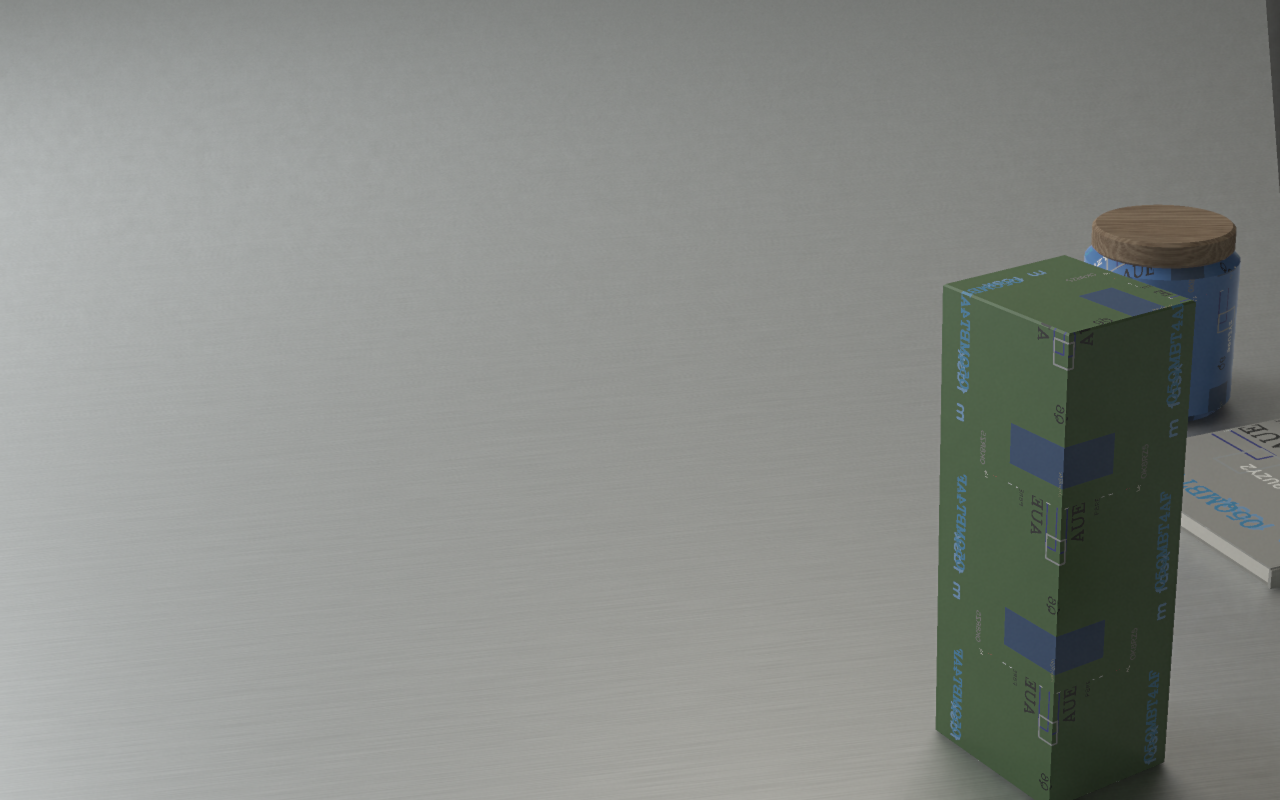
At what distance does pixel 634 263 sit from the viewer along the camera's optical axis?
1.423 metres

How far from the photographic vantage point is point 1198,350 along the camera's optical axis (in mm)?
1077

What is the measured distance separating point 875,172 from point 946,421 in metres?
0.909

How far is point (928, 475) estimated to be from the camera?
104.6 centimetres

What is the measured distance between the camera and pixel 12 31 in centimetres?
244.0

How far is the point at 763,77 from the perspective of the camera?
1.997m

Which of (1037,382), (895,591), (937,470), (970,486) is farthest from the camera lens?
(937,470)

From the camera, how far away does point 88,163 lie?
5.838ft

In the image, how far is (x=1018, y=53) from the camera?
2.053 m

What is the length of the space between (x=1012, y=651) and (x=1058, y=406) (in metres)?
0.112

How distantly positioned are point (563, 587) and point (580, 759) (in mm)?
157

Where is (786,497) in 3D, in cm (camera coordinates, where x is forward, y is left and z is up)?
(102.7, -7.9, -5.3)

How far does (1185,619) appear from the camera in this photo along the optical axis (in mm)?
884

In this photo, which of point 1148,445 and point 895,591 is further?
point 895,591

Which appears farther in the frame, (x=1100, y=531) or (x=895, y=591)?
(x=895, y=591)

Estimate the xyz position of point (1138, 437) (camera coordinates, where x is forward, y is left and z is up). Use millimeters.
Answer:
(707, -185, -14)

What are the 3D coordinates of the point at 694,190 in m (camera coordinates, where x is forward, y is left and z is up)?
(1.603, -0.046, 0.176)

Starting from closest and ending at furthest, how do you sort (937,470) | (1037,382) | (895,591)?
1. (1037,382)
2. (895,591)
3. (937,470)

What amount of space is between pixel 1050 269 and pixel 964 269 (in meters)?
0.641

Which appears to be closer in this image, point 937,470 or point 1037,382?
point 1037,382

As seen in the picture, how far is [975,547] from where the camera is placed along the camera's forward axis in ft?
2.460

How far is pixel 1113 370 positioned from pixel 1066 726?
0.145 meters

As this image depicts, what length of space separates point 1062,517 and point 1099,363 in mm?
59
